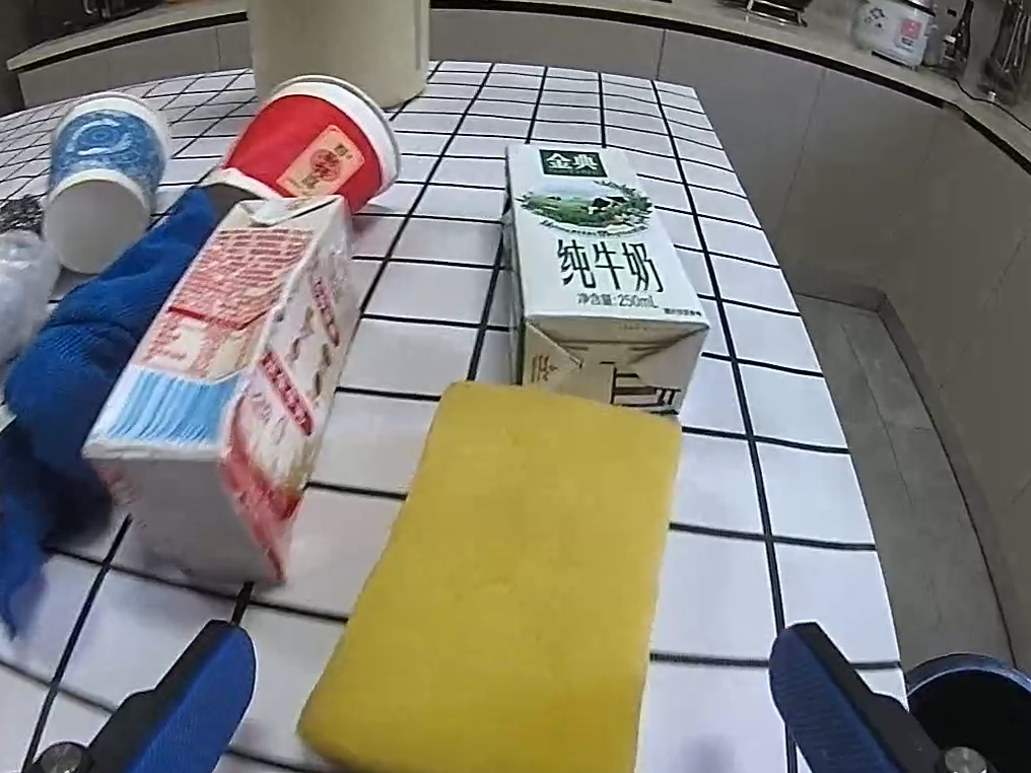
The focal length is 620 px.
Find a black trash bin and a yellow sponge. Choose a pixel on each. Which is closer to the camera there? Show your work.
Black trash bin: pixel (1001, 723), depth ≈ 33.6 cm
Yellow sponge: pixel (513, 591), depth ≈ 12.8 cm
Compare the depths: 12.8 < 33.6
Closer: yellow sponge
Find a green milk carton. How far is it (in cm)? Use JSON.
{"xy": [599, 267], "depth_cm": 17.8}
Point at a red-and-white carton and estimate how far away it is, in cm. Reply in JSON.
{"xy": [239, 388], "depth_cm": 12.8}
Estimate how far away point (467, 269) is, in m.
0.242
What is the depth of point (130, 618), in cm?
13.8
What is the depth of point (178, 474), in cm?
11.9
